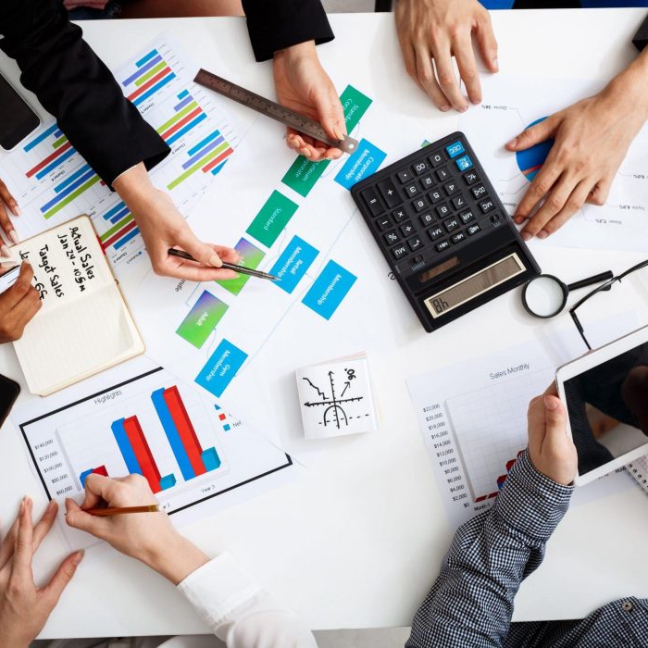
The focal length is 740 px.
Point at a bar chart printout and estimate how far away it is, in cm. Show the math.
Location: (146, 439)
Edge pixels: (13, 417), (291, 461)
Apparent span = √((291 − 13)² + (461 − 417)²) = 281 px
Real span ≈ 35.0 cm
Depth = focal length × real span ÷ apparent span = 740 × 35.0 ÷ 281 = 92.2 cm
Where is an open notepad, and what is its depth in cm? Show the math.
Location: (72, 310)
Edge pixels: (68, 221), (76, 380)
Apparent span = √((76 − 68)² + (380 − 221)²) = 159 px
Real span ≈ 19.9 cm
Depth = focal length × real span ÷ apparent span = 740 × 19.9 ÷ 159 = 92.6 cm
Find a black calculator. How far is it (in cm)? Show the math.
Location: (444, 230)
Edge pixels: (402, 160), (485, 301)
Apparent span = √((485 − 402)² + (301 − 160)²) = 164 px
Real span ≈ 19.8 cm
Depth = focal length × real span ÷ apparent span = 740 × 19.8 ÷ 164 = 89.3 cm
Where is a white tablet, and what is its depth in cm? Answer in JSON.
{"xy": [618, 401], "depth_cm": 83.7}
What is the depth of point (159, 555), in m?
0.882
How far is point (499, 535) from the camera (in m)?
0.847
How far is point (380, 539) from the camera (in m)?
0.901
